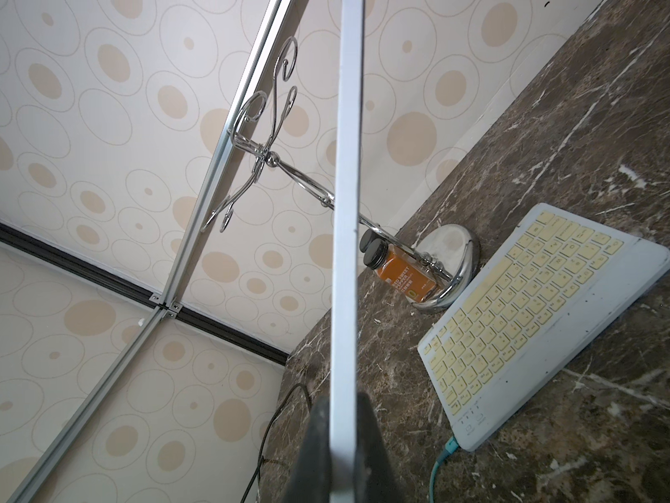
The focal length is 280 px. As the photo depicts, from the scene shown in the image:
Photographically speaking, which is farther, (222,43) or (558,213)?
(222,43)

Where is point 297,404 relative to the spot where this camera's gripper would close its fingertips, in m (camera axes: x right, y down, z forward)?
(-0.096, 0.308, 0.613)

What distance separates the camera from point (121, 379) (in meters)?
0.720

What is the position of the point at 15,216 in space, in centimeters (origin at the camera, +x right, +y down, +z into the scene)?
(-83.4, -8.6, 75.1)

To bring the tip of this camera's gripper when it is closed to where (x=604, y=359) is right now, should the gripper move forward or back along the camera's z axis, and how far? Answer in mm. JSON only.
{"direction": "forward", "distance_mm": 128}

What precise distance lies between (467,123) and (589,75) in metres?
0.211

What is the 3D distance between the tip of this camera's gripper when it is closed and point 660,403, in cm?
24.1

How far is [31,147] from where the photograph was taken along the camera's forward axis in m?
0.647

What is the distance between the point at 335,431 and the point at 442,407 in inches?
12.83

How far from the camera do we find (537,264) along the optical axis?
309 mm

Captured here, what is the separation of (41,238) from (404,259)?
98.5 centimetres

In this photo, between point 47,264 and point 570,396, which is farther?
point 47,264

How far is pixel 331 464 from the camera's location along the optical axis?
7.0 centimetres

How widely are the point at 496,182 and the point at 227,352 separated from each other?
34.45 inches

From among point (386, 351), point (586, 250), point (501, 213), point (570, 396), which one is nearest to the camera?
point (570, 396)

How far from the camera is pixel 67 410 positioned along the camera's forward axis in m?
0.630

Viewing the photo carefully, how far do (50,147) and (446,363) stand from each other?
0.907 m

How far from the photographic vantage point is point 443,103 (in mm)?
555

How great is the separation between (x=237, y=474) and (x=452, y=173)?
0.856m

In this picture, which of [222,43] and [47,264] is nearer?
[222,43]

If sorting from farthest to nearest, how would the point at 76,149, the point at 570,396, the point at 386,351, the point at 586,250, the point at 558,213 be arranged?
the point at 76,149 → the point at 386,351 → the point at 558,213 → the point at 586,250 → the point at 570,396

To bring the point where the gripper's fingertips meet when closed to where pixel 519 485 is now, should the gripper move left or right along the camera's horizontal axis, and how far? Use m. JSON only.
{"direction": "right", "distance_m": 0.154}

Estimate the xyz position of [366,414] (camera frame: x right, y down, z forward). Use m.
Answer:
(0.009, 0.045, 0.083)

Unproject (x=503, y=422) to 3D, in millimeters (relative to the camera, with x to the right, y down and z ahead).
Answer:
(163, 154, 268)

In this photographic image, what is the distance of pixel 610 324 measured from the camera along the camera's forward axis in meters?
0.230

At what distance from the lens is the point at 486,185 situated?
1.499 feet

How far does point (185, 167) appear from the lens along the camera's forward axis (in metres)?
0.656
